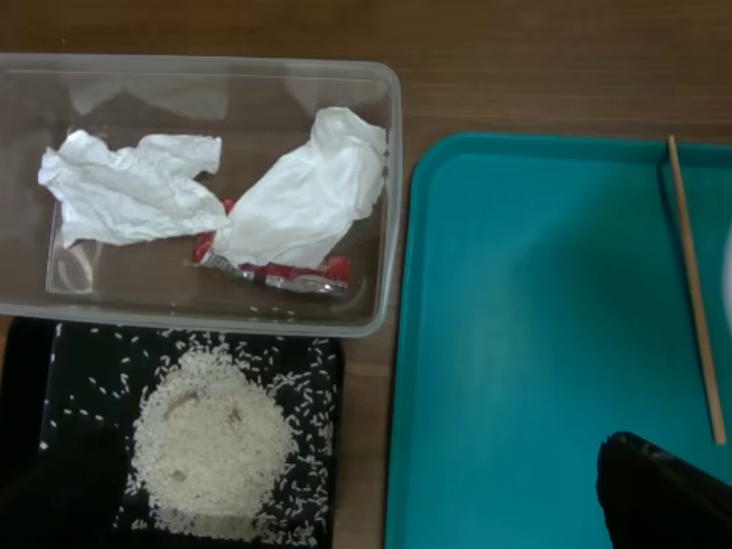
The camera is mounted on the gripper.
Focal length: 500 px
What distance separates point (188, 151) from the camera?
428 mm
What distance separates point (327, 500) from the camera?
393 mm
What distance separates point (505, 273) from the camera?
406 mm
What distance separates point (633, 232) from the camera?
402 mm
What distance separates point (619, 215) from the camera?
405 mm
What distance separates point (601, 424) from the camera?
387 mm
